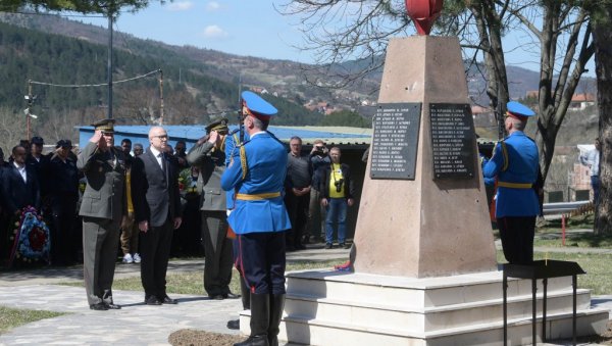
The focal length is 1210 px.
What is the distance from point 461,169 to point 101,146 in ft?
13.7

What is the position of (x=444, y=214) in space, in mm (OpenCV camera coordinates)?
(1186, 359, 10359)

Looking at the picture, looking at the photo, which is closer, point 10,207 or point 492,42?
point 10,207

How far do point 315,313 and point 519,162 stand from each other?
275 centimetres

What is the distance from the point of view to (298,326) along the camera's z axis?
10.2 meters

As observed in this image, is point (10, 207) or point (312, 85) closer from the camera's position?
point (10, 207)

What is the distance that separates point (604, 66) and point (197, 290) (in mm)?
12479

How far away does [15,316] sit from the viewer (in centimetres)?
1202

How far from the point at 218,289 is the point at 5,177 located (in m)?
5.60

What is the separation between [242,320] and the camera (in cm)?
1053

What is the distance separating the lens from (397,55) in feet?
35.0

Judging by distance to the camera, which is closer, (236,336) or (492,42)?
(236,336)

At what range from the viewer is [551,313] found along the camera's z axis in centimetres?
1049

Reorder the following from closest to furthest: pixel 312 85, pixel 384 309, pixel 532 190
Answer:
1. pixel 384 309
2. pixel 532 190
3. pixel 312 85

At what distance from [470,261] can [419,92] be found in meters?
1.55

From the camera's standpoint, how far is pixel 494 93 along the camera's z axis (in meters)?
28.6

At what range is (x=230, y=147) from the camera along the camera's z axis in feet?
35.1

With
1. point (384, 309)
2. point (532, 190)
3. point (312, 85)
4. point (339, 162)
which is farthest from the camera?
point (312, 85)

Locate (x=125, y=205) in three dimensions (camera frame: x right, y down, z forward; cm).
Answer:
(-198, 36, 1330)

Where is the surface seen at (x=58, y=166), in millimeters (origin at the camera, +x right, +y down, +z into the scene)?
(-3761, -93, 18359)

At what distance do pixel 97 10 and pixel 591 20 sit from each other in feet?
28.1

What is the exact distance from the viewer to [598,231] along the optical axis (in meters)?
24.5

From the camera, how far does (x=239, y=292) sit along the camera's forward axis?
1426 cm
